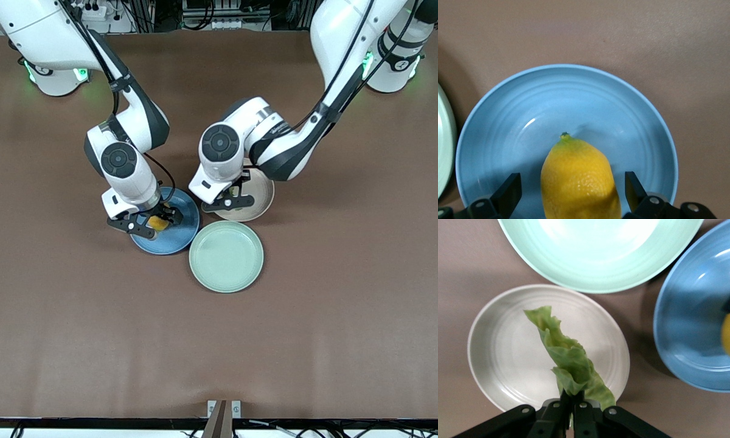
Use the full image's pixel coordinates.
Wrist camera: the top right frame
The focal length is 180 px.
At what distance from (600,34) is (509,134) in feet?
0.416

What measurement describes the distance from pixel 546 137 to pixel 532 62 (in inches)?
2.87

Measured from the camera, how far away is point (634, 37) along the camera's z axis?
0.531 feet

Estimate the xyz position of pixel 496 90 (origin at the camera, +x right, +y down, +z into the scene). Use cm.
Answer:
(-7.4, -1.7, 14.7)

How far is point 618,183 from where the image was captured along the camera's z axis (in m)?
0.169

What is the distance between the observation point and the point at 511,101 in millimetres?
158

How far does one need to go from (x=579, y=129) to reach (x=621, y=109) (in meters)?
0.043

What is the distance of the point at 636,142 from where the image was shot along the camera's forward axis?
0.162 m

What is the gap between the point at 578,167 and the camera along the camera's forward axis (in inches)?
4.90

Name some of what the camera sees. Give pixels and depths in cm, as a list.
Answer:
- blue plate (497, 132): 16.5 cm

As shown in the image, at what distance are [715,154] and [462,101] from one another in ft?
0.849

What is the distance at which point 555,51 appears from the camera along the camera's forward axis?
0.166 m

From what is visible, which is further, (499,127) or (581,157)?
(499,127)

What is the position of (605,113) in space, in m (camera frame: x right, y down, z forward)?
(0.019, 0.003, 0.160)

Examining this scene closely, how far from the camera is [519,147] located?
0.171 metres

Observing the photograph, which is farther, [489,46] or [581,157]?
[489,46]

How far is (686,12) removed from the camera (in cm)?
15.7
